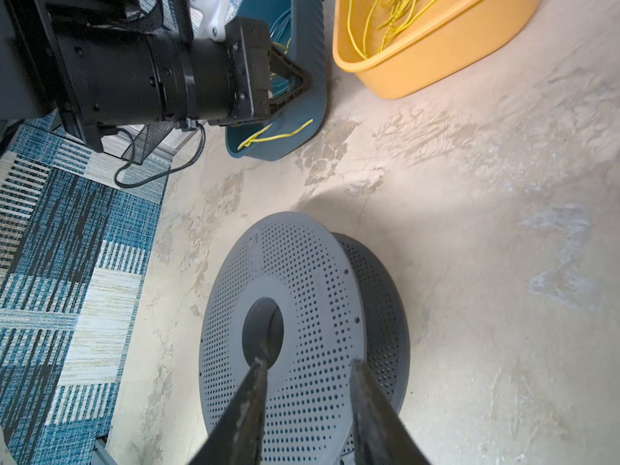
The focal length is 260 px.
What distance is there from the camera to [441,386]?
18.0 centimetres

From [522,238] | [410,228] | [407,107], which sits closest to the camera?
[522,238]

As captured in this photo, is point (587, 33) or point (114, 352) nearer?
point (587, 33)

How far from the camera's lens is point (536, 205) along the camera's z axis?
17.1 cm

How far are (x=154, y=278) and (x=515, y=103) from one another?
2.342 feet

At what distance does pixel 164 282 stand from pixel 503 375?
60.7 centimetres

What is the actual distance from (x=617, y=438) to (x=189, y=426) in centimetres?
43.2

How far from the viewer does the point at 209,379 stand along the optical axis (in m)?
0.250

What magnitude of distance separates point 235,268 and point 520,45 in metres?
0.303

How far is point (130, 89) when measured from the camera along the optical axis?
0.167 metres

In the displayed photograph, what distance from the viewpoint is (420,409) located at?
18.5 centimetres

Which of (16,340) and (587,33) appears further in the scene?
(16,340)

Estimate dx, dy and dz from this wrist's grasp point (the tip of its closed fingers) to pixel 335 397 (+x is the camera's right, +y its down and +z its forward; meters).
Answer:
(0.017, 0.044, 0.064)

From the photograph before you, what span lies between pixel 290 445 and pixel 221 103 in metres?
0.236

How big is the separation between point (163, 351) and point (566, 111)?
2.022 feet

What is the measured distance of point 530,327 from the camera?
15.8 centimetres

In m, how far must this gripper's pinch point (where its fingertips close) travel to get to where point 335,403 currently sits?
0.079

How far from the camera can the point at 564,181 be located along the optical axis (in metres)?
0.164

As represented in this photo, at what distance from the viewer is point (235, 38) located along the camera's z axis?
0.194m

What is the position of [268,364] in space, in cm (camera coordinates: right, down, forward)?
(-3.7, 11.1, 23.6)

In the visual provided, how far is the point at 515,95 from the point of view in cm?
19.5

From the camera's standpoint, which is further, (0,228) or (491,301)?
(0,228)

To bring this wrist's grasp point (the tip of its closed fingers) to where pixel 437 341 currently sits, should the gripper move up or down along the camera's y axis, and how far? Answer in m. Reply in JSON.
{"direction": "down", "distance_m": 0.024}

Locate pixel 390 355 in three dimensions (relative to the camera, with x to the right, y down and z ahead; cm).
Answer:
(6.4, 9.1, 20.9)

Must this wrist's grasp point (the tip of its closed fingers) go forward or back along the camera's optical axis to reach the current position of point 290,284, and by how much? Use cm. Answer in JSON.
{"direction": "forward", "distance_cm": 11.3}

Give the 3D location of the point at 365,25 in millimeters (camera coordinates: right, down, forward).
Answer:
(60, -210, 281)

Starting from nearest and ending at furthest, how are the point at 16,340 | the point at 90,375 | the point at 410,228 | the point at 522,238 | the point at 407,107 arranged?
the point at 522,238
the point at 410,228
the point at 407,107
the point at 16,340
the point at 90,375
